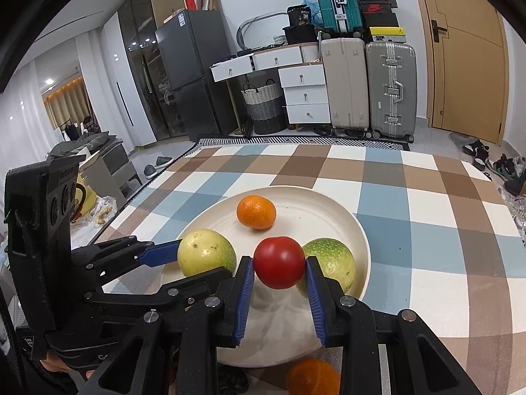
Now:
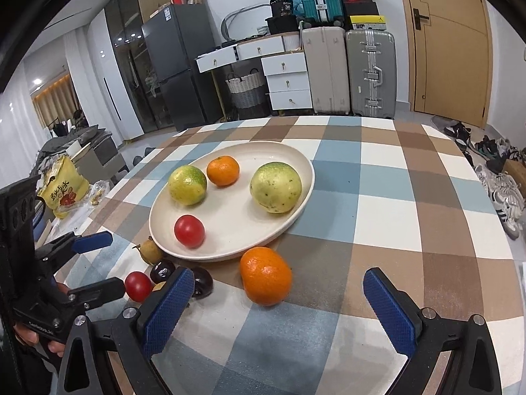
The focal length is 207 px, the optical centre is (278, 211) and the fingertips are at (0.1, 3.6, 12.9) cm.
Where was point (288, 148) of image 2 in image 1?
[331, 202]
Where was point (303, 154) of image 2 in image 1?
[351, 215]
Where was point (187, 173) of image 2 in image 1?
[204, 242]
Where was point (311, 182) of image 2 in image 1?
[367, 264]
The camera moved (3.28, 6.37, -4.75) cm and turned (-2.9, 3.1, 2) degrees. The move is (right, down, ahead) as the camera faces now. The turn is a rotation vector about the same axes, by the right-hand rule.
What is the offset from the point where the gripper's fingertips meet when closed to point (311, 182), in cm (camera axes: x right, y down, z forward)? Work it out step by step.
Same point in image 1: (367, 264)
Lens distortion: small
Without the rotation = (367, 264) rotated by (2.9, -3.1, -2) degrees = (355, 249)
Shift in y = 249 − 182 = 67 px
Pixels from centre = 249 − 211 = 38 px
Depth = (focal length × move down − pixels from centre × move ahead) / shift = (207 × 6.37 − 38 × (-4.75)) / 67 = (1318.59 − (-180.5)) / 67 = 1499.09 / 67 = 22.4 cm
Right of the camera = (x − centre x) × depth / focal length = (311 − 278) × 22.4 / 207 = 3.6 cm
Down from the camera = (y − centre y) × depth / focal length = (182 − 211) × 22.4 / 207 = -3.1 cm
From the fingertips = (right, down, depth) − fingertips = (3.6, -3.1, 22.4) − (0.1, 3.6, 12.9) = (3.5, -6.7, 9.5) cm
Between the fingers? no
